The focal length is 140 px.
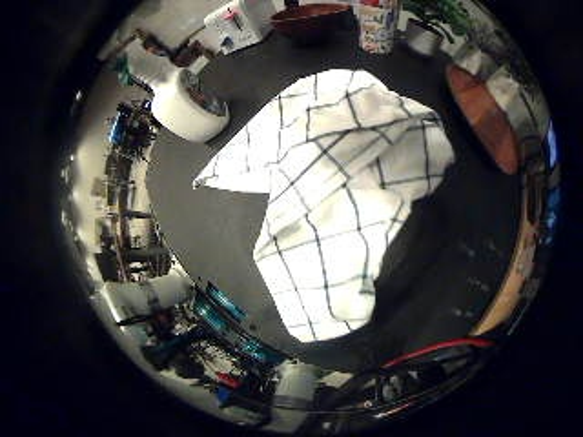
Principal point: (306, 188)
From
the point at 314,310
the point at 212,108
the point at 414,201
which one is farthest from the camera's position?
the point at 212,108

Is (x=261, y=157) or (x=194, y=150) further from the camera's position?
(x=194, y=150)

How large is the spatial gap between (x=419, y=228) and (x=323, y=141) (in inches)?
6.63

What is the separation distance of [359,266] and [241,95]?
0.359 meters

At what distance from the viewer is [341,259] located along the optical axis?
0.128 meters

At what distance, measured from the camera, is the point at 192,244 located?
0.201 metres

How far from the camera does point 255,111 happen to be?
21.8 cm

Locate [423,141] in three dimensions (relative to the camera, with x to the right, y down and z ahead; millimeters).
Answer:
(119, -48, 116)

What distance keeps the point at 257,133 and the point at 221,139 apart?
3.74 inches

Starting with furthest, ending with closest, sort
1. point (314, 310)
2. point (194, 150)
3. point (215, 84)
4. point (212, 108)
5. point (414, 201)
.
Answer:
point (215, 84), point (194, 150), point (212, 108), point (414, 201), point (314, 310)

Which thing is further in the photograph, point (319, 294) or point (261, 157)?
point (261, 157)

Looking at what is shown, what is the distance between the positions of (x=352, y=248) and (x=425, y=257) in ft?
0.389

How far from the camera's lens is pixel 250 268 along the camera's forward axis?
0.176 m

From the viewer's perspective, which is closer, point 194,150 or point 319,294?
point 319,294

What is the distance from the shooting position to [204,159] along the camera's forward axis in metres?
0.225

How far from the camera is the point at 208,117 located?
17.2 centimetres

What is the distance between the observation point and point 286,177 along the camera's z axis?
0.166 meters

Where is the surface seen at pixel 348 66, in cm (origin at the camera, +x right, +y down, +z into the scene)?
(7.2, -23.6, 21.0)

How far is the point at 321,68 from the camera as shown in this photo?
8.57 inches

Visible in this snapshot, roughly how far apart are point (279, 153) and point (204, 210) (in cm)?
17.8

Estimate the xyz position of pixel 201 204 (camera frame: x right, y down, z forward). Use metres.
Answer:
(-0.208, 0.036, 0.210)

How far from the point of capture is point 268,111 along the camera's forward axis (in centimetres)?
19.0

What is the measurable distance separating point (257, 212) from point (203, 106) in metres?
0.192
